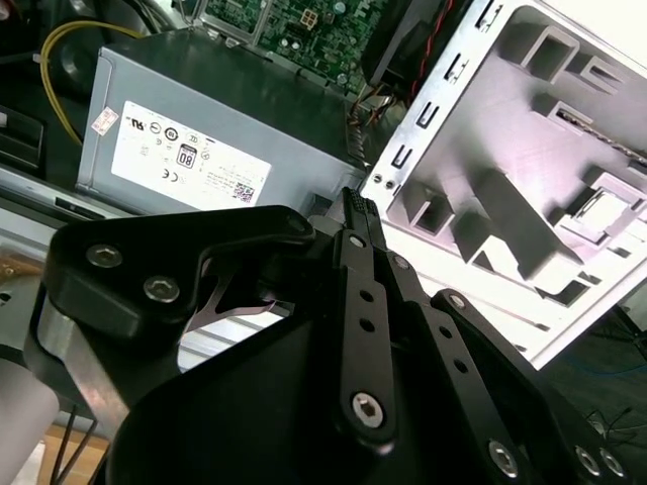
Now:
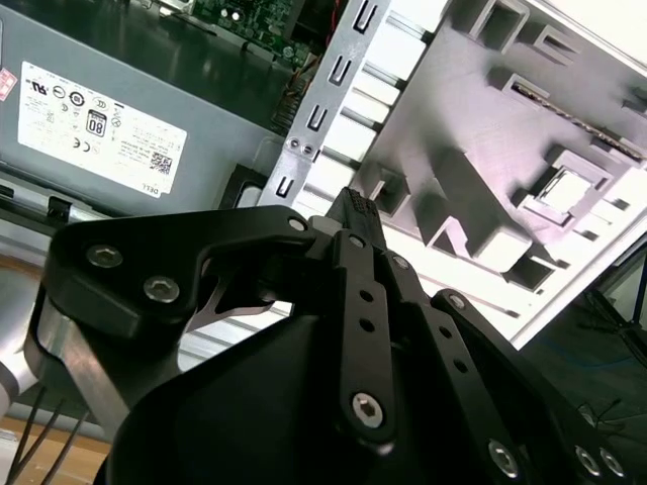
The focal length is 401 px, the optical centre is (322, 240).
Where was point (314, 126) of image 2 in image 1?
[398, 164]
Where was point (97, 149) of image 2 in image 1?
[184, 179]
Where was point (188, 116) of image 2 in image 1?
[273, 150]
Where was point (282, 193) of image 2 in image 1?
hidden
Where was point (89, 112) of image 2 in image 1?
[181, 146]
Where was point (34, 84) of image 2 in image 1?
[134, 121]
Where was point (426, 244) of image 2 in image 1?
[466, 261]
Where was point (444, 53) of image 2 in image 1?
[490, 80]
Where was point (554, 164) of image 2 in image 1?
[592, 185]
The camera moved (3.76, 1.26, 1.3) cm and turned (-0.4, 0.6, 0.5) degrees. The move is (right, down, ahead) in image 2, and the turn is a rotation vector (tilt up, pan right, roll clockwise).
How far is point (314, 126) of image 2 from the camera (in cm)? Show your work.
Same point in image 1: (398, 164)
Lens distortion: small
Corrected for the turn = (398, 164) rotated by (0.4, -0.6, -0.5) degrees = (393, 161)
Shift in x = 393 - 314 = 79 px
Pixels from centre = 393 - 322 = 71 px
Depth = (focal length · move right - pixels from centre · move ahead) / shift = (401 · 3.76 - 71 · 1.3) / 79 = (1507.76 - 92.3) / 79 = 1415.46 / 79 = 17.9 cm
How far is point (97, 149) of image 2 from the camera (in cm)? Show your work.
Same point in image 1: (184, 179)
Lens distortion: small
Corrected for the turn = (184, 179) rotated by (0.4, -0.6, -0.5) degrees = (179, 177)
Shift in x = 179 - 97 = 82 px
Pixels from centre = 179 - 322 = -143 px
Depth = (focal length · move right - pixels from centre · move ahead) / shift = (401 · 3.76 - (-143) · 1.3) / 82 = (1507.76 - (-185.9)) / 82 = 1693.66 / 82 = 20.7 cm
